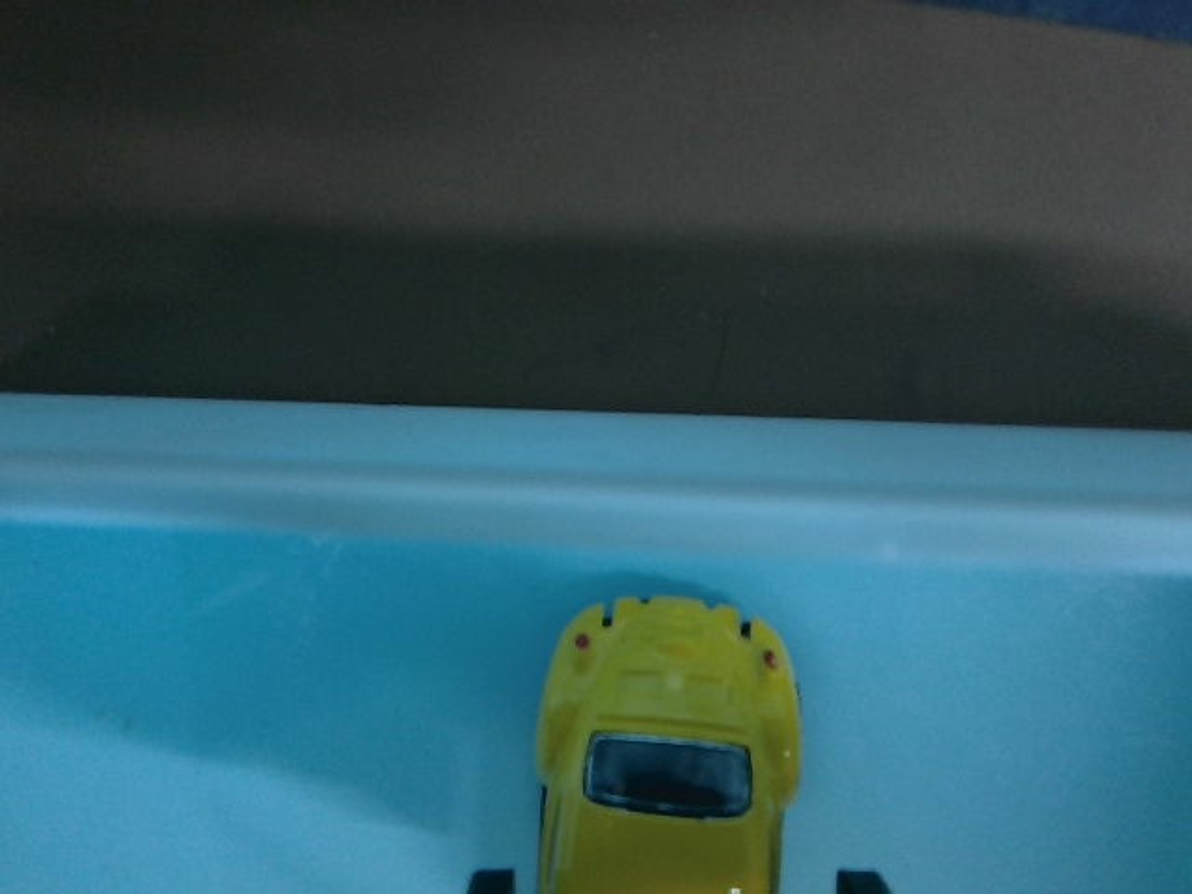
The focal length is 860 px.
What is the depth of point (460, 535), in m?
0.169
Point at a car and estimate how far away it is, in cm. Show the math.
Pixel: (667, 717)
Edge pixels: (537, 745), (799, 745)
Size in pixels = 799 - 537 = 262 px
Real size ≈ 4.5 cm
Depth = focal length · real size / size in pixels = 860 · 4.5 / 262 = 14.8 cm
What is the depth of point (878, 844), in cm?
17.2
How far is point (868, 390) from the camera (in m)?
0.161
